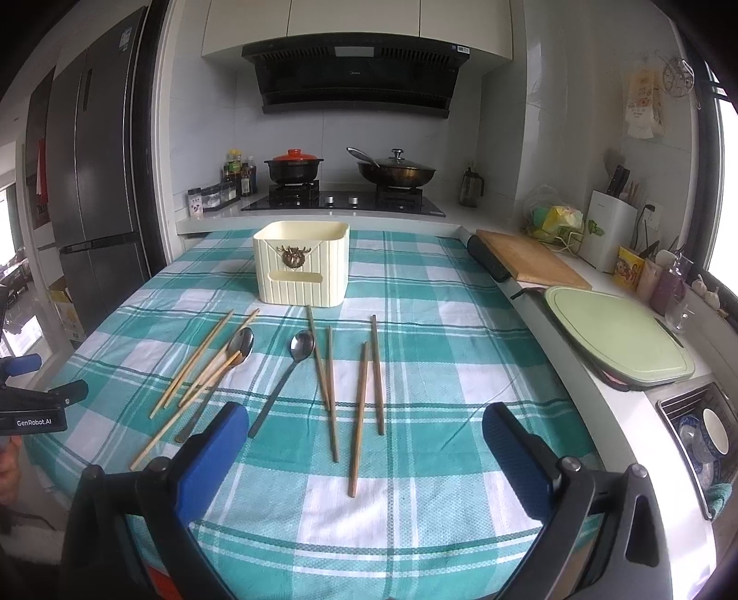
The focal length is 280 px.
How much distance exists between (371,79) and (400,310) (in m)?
1.11

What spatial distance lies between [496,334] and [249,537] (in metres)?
0.47

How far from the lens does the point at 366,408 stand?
0.33 metres

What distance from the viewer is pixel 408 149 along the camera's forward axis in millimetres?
1222

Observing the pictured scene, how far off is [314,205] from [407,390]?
86.2cm

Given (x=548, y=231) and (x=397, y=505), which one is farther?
(x=548, y=231)

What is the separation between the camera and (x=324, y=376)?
0.36 m

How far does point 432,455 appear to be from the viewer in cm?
27.1

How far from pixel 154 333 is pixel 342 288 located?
14.38 inches

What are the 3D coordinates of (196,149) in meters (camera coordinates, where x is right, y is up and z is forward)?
(-0.700, 0.704, 0.869)

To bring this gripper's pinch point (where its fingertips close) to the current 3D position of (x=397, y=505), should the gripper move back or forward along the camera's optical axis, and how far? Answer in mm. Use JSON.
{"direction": "forward", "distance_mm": 93}

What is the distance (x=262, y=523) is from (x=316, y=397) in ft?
0.55

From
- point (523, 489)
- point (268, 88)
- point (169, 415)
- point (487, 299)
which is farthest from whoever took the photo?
point (268, 88)

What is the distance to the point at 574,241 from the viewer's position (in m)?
0.72

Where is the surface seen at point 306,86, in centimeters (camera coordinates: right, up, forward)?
(-25.8, 104.5, 93.6)

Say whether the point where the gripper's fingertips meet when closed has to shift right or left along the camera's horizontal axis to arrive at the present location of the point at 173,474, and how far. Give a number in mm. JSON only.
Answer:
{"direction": "left", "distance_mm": 57}

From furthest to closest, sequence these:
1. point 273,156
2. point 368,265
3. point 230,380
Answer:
1. point 273,156
2. point 368,265
3. point 230,380

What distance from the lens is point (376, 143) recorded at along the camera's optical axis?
1.21 metres

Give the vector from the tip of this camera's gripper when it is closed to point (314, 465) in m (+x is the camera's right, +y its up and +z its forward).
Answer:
(-0.051, -0.110, 0.127)

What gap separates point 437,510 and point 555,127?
1.20m

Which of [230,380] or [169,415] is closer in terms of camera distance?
[169,415]

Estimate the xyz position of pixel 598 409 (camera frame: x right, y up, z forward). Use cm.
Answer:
(29.3, -11.3, 25.2)

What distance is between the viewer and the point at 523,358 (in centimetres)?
40.4

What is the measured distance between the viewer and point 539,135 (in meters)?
0.73

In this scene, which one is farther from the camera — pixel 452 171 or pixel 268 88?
pixel 452 171

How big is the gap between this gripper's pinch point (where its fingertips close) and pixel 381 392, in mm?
222

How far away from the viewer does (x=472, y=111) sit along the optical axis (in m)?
1.08
